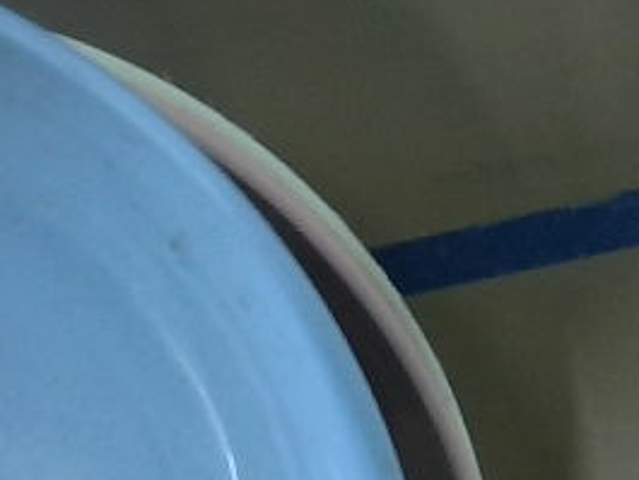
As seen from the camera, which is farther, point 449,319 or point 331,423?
point 449,319

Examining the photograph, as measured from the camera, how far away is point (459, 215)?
199 mm

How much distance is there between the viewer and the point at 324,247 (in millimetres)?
181

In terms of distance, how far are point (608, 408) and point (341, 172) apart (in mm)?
65

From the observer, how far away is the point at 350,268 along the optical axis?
180 millimetres

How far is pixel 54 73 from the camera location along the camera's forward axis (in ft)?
0.56

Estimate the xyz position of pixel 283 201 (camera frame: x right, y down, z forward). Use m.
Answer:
(-0.006, -0.006, 0.181)

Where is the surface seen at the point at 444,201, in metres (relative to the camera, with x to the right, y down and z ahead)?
(0.022, -0.007, 0.199)

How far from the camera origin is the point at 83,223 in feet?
0.63

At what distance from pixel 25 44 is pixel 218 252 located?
44 mm

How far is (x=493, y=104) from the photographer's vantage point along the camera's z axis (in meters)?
0.20

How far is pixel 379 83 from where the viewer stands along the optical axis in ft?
0.65

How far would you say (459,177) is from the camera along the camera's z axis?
198 mm

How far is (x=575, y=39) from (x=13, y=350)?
0.368 feet

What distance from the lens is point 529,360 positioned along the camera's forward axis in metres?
0.20

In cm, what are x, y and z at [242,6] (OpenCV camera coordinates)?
(-1.3, -4.1, 19.7)

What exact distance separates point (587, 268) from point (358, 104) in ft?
0.16

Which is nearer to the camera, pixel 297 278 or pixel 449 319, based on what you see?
pixel 297 278

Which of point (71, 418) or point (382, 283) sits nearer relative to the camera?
point (382, 283)

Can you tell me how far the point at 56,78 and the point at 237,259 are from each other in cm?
3.9

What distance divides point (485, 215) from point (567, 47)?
3.2 centimetres
